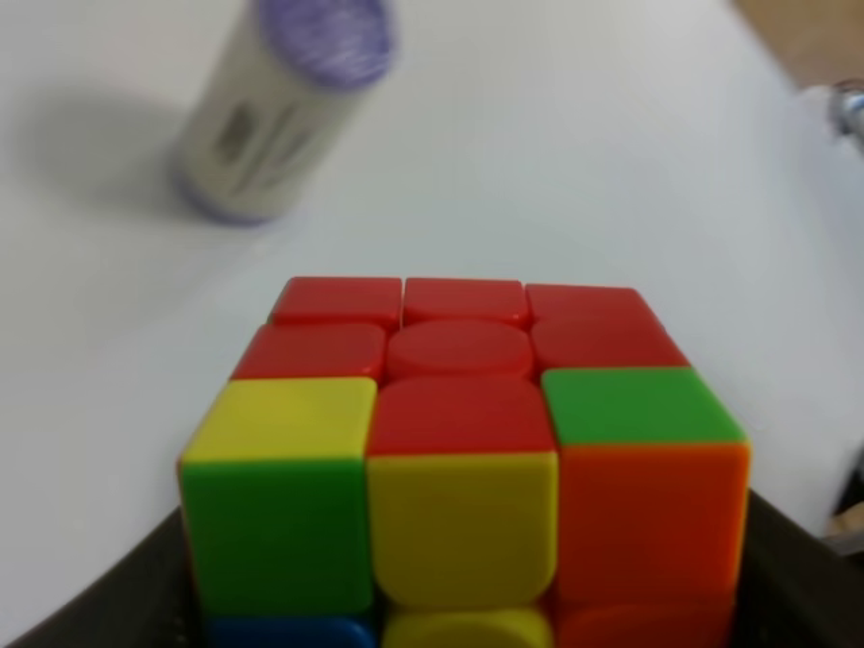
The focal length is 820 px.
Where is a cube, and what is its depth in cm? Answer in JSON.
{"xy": [272, 465], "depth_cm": 7.7}
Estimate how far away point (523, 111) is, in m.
0.525
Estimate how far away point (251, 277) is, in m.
0.382
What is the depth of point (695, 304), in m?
0.535
